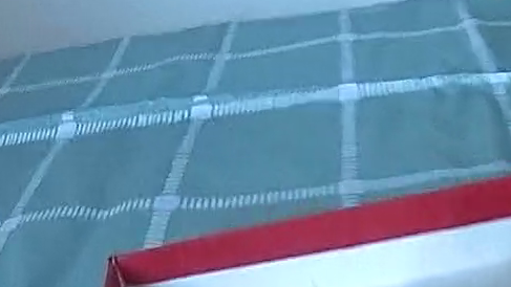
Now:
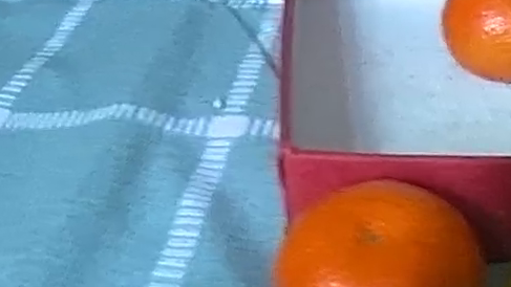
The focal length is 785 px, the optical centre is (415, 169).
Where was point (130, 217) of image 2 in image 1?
out of view
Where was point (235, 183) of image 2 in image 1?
out of view
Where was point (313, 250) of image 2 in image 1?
out of view
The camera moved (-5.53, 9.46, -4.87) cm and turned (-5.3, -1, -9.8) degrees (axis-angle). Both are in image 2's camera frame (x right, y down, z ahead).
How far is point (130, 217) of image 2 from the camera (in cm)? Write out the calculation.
Same point in image 1: out of view, so can't triangulate
Estimated depth: about 20.5 cm
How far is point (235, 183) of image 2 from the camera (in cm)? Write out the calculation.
Same point in image 1: out of view, so can't triangulate
Estimated depth: about 22.2 cm
